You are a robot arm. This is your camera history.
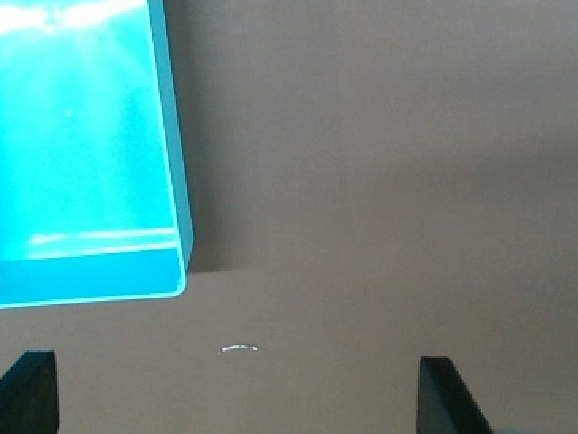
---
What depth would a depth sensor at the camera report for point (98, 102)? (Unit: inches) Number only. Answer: 23.9
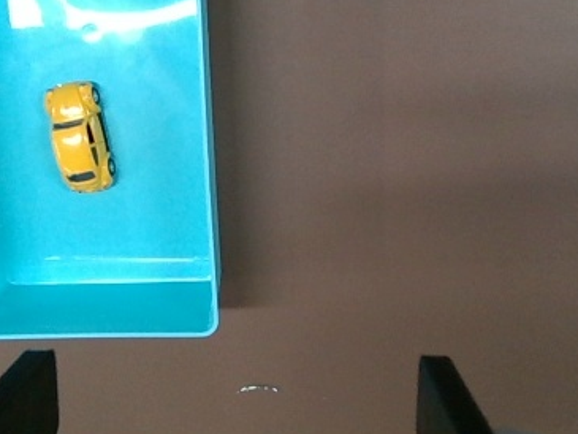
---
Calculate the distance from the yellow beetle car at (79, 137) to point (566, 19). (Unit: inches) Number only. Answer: 18.2
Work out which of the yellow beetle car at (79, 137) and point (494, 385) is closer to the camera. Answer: yellow beetle car at (79, 137)
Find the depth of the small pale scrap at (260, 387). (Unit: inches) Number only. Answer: 26.0
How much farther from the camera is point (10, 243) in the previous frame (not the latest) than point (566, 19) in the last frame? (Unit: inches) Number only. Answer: 3.9
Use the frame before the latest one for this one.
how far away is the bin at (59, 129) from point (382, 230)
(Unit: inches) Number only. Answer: 13.7
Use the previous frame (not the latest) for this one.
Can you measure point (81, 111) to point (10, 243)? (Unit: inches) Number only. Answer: 6.5
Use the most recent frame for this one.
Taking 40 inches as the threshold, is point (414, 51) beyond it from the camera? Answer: No.
